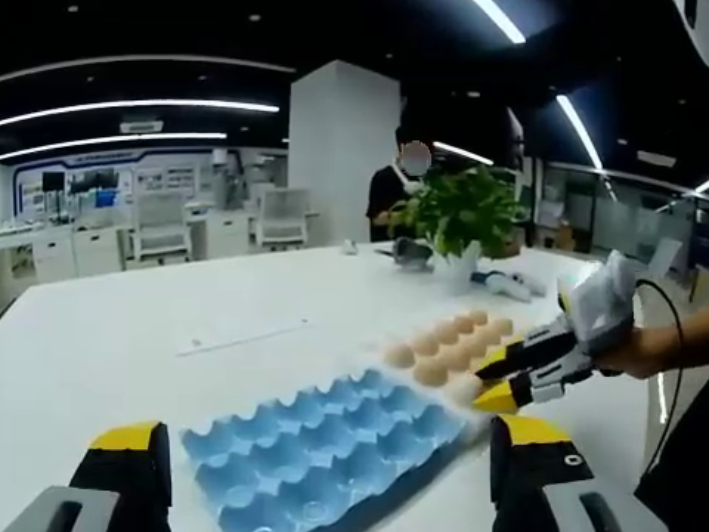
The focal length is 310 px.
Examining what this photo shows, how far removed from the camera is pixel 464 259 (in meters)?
0.866

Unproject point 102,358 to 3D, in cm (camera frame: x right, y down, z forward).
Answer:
(-38.5, 14.1, 35.2)

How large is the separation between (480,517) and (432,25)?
3364 mm

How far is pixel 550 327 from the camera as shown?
292mm

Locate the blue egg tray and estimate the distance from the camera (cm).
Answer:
(315, 442), 24.9 cm

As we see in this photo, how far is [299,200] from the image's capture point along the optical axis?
2.984m

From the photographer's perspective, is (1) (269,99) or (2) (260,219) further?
(1) (269,99)

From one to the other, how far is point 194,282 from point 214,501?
2.227ft

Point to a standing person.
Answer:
(411, 176)

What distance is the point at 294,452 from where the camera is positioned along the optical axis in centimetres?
23.3

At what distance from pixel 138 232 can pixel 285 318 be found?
7.017ft

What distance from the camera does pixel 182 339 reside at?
1.496 ft

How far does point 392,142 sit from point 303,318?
350.0 centimetres

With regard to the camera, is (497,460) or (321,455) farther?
(321,455)

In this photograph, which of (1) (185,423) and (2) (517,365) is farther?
(2) (517,365)

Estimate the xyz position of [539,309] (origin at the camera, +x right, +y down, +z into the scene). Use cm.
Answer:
(46.8, 10.3, 68.3)

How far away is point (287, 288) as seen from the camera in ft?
2.478

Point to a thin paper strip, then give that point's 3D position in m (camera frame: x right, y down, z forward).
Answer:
[241, 336], at (-0.189, 0.118, 0.493)

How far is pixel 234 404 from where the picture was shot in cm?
32.1

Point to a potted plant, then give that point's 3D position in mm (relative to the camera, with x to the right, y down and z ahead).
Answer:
(463, 206), at (291, -159, 791)

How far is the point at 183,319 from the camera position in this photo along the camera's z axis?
52.8 cm
